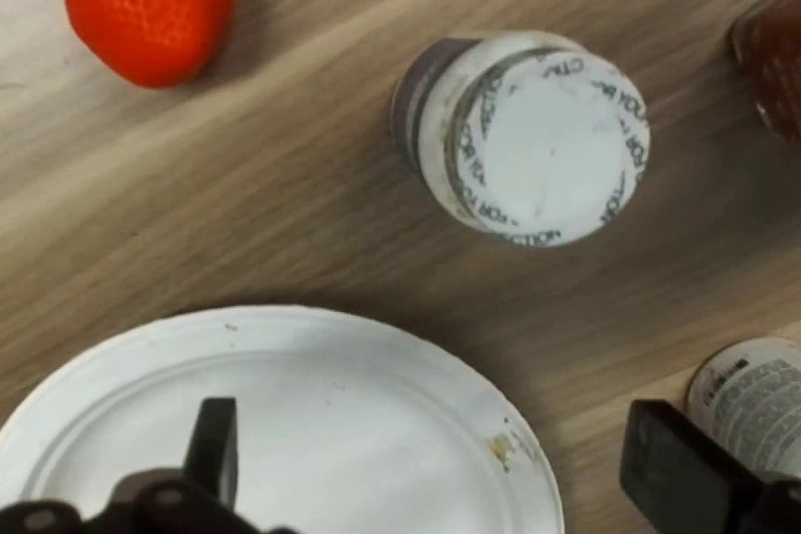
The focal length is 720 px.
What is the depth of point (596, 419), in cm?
26.7
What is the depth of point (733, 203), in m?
0.237
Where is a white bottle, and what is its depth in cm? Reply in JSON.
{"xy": [787, 419], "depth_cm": 21.7}
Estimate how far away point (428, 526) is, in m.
0.283
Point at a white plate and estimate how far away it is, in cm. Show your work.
Position in the image: (344, 438)
Edges: (9, 417), (550, 468)
Apparent size = sqrt((550 - 9)**2 + (468 - 417)**2) = 543 px
Actual size ~ 18.6 cm
Depth = focal length * actual size / apparent size = 720 * 18.6 / 543 = 24.7 cm
